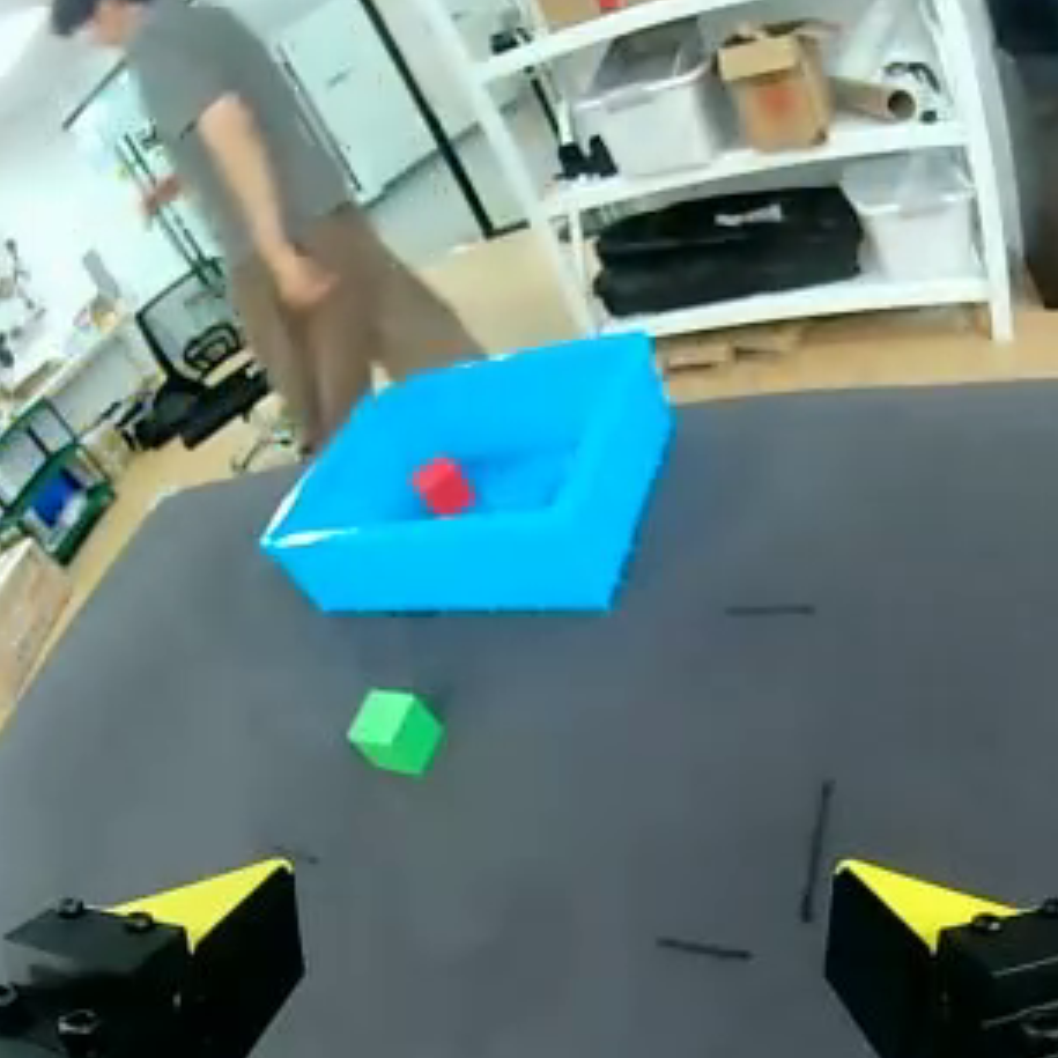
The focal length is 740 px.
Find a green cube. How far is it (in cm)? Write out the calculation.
Pixel: (400, 733)
Opposite edges: (359, 712), (436, 750)
Size in pixels = sqrt((436 - 359)^2 + (750 - 712)^2) = 86 px
Physical size ≈ 4.4 cm
Distance from the camera = focal length * physical size / size in pixels = 740 * 4.4 / 86 = 37.9 cm
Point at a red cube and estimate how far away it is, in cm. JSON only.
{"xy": [438, 480], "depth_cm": 47.0}
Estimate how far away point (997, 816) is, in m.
0.237
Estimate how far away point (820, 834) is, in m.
0.264
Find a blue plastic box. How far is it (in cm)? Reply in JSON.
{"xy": [553, 435], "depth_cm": 49.7}
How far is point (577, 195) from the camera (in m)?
1.579
